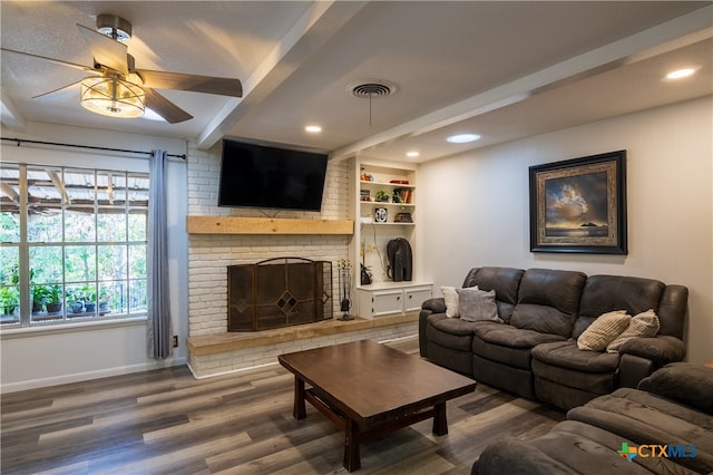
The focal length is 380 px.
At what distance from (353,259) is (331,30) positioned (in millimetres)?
3504

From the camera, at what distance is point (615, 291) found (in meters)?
3.14

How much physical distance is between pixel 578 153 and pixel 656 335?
174 centimetres

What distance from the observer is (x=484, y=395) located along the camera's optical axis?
10.8 ft

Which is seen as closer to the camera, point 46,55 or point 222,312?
point 46,55

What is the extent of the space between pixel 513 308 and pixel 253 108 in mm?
3044

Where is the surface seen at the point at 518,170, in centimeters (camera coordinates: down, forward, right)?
(-74, 418, 178)

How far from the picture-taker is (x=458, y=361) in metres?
3.67

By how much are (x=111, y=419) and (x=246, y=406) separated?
0.99 meters

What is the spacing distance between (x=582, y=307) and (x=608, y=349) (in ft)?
2.13

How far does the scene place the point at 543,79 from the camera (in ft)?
8.09

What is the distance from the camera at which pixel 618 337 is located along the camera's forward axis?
2783 millimetres

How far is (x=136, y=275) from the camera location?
160 inches

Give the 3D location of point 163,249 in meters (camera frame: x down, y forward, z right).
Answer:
(0.12, 3.95, -2.00)

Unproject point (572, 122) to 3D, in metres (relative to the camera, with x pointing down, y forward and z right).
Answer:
(-1.06, 3.50, 1.98)

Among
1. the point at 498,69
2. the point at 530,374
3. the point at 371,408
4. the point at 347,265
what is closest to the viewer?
the point at 371,408

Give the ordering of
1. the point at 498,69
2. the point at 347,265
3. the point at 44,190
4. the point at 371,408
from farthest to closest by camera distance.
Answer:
1. the point at 347,265
2. the point at 44,190
3. the point at 498,69
4. the point at 371,408

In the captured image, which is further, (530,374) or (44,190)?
(44,190)

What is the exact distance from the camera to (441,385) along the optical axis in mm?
2400

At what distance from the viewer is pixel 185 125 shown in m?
3.69

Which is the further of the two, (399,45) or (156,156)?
(156,156)

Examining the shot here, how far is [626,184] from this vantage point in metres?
3.31

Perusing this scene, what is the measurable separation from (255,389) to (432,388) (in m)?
1.82
